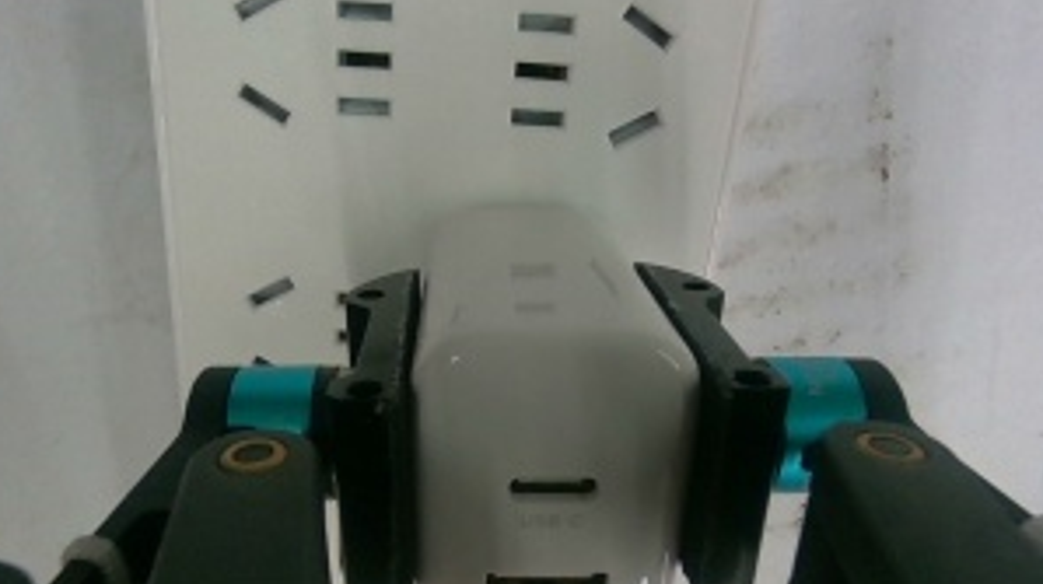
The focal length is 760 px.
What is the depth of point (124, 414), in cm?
16.2
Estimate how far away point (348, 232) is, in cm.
11.7
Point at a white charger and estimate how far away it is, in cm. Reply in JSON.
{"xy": [554, 368], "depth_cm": 8.0}
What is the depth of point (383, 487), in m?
0.082
